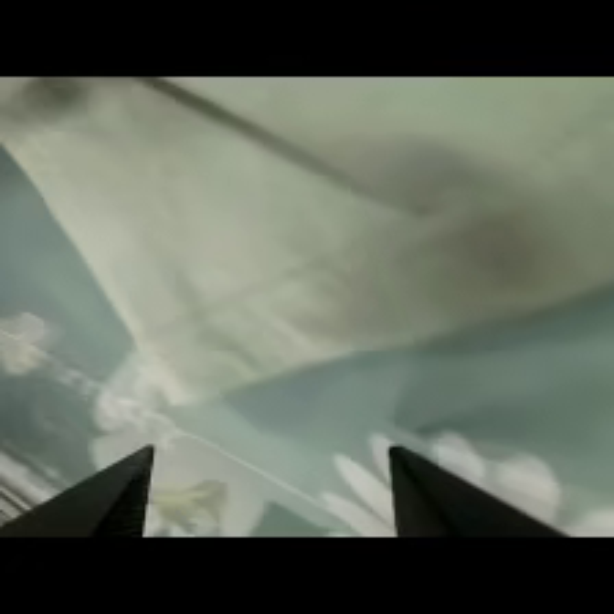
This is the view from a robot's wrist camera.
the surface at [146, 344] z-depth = 245mm
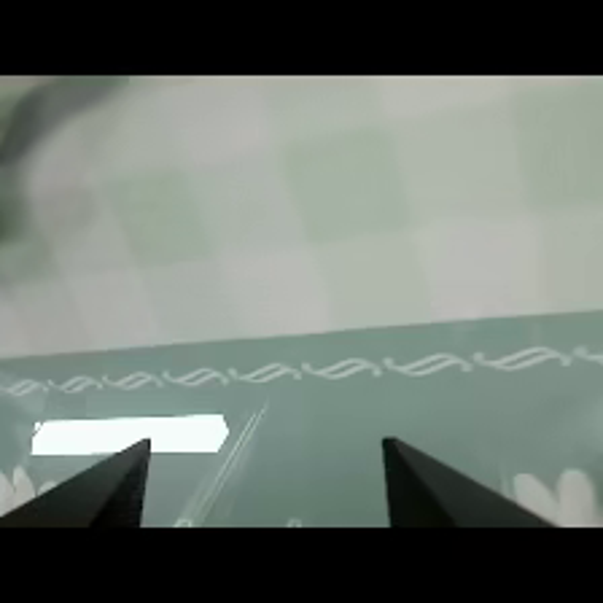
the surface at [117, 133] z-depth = 253mm
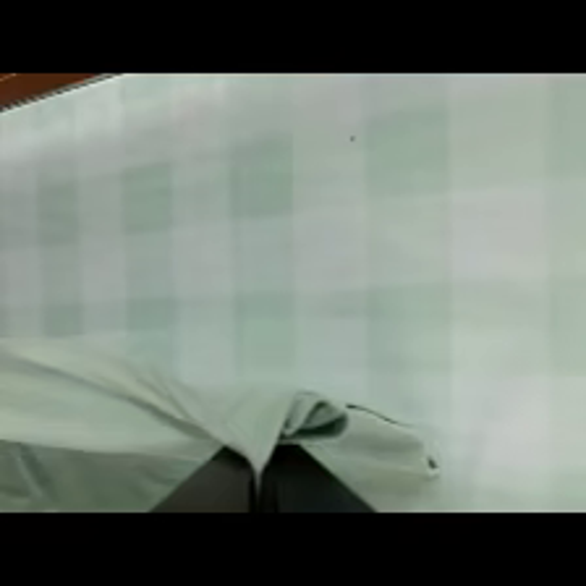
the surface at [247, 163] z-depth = 332mm
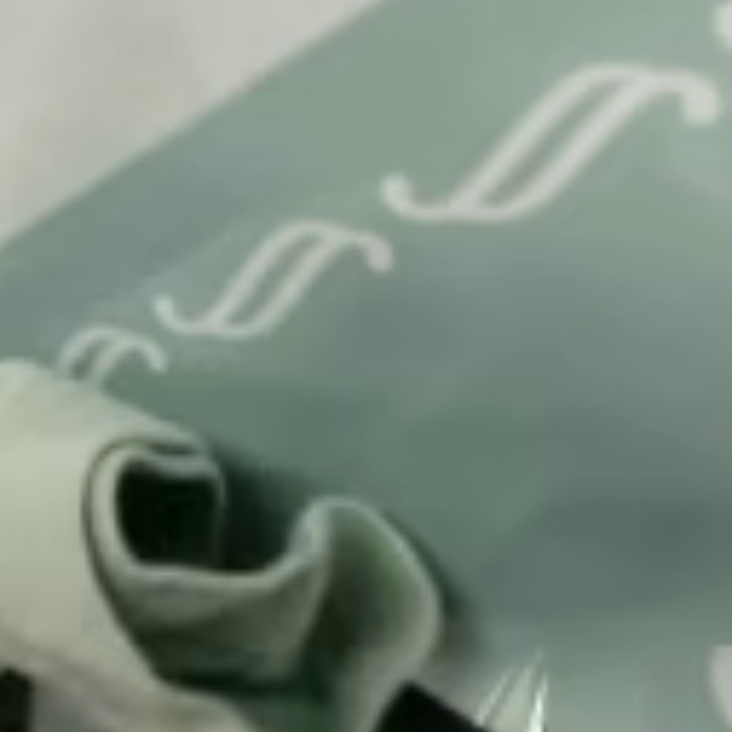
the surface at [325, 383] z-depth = 152mm
